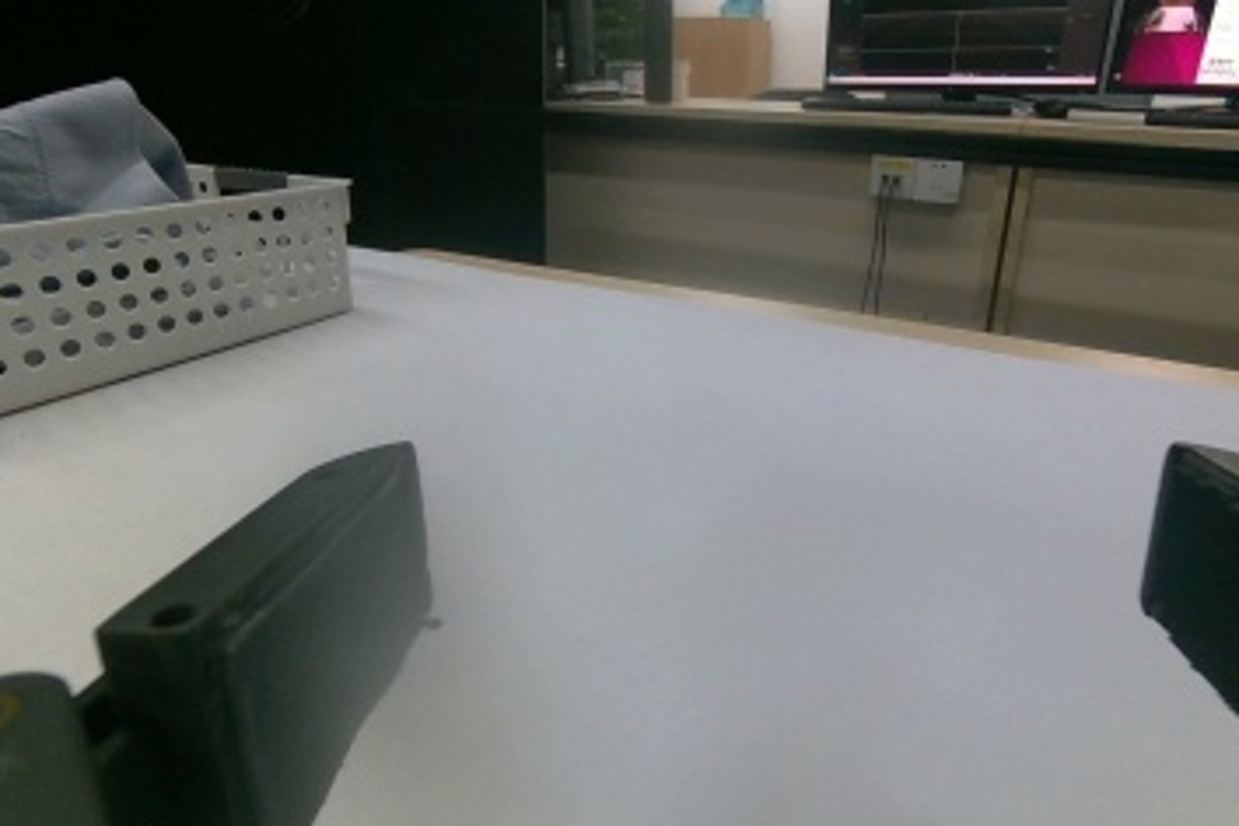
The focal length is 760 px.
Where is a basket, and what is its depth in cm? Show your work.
Location: (152, 278)
Edges: (136, 211), (179, 359)
Size in pixels = √((179 − 136)² + (359 − 211)²) = 154 px
Real size ≈ 7.7 cm
Depth = focal length × real size ÷ size in pixels = 760 × 7.7 ÷ 154 = 38.0 cm
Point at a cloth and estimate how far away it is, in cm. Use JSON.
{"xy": [64, 155], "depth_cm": 40.3}
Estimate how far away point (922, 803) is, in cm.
17.3
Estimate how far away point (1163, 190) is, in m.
1.30
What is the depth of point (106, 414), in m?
0.35
